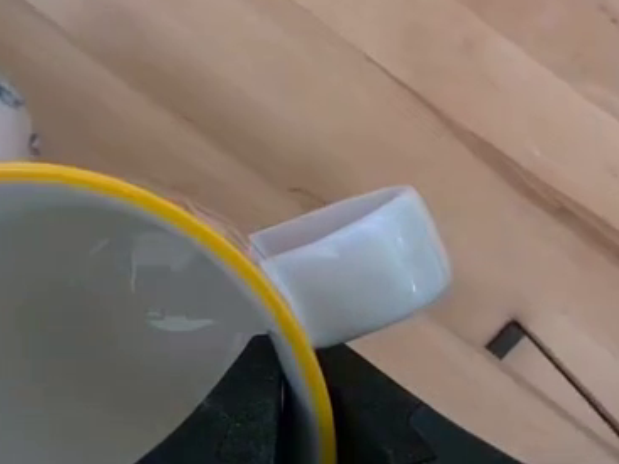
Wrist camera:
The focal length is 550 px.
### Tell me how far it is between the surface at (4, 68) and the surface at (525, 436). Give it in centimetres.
21 centimetres

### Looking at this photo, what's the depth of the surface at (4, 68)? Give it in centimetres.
18 centimetres

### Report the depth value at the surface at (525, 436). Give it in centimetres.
18 centimetres

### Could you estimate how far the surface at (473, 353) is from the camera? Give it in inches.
7 inches

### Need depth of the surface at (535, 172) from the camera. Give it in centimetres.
31 centimetres

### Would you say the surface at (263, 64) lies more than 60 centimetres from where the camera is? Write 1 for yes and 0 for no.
0

